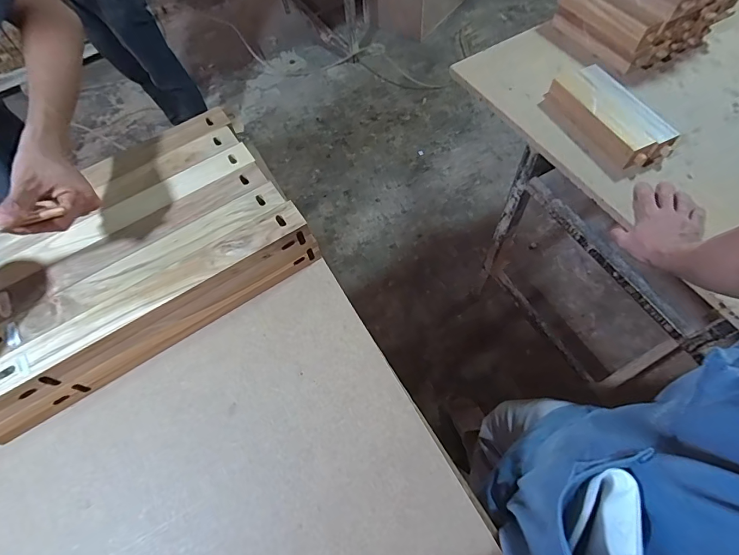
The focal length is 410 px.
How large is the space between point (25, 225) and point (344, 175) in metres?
1.523

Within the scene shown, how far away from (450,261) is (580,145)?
0.874m

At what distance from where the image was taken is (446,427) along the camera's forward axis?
4.190 feet

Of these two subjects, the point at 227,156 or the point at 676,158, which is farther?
the point at 676,158

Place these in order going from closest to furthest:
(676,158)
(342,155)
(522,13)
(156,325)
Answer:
(156,325), (676,158), (342,155), (522,13)

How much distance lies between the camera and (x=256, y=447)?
475 mm

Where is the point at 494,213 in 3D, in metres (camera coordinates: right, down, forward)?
(0.520, -0.263, 1.682)

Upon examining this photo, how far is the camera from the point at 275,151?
1.954 m

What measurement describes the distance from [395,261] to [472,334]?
0.410 m

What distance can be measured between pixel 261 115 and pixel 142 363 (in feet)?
6.115

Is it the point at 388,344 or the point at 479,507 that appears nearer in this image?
the point at 479,507

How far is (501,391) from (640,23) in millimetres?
1029

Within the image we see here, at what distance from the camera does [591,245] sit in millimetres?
866

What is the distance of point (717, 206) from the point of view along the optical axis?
0.693 meters

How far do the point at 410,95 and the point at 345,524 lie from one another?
2.072 metres

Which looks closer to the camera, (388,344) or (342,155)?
(388,344)

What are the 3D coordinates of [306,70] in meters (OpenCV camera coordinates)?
(-0.346, -1.143, 2.243)

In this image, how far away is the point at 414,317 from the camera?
1504 millimetres

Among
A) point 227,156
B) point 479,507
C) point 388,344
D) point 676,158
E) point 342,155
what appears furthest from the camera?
point 342,155

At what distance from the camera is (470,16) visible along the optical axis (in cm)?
238.9

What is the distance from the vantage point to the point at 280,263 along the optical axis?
1.782 ft

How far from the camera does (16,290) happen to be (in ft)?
1.604

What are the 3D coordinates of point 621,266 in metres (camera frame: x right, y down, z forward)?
(0.520, -0.022, 0.835)
